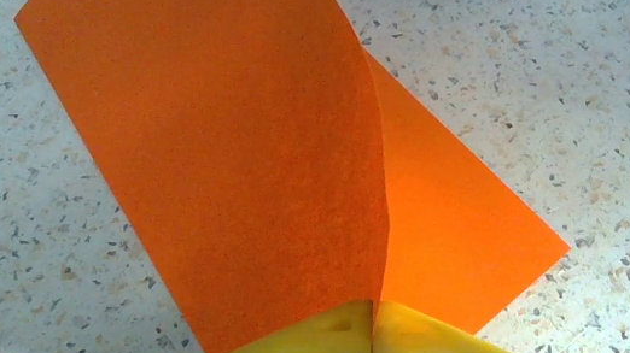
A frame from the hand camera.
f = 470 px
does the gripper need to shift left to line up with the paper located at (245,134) Yes
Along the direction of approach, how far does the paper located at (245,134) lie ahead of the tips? 7.2 centimetres forward.
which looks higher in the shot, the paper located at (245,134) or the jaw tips The paper located at (245,134).
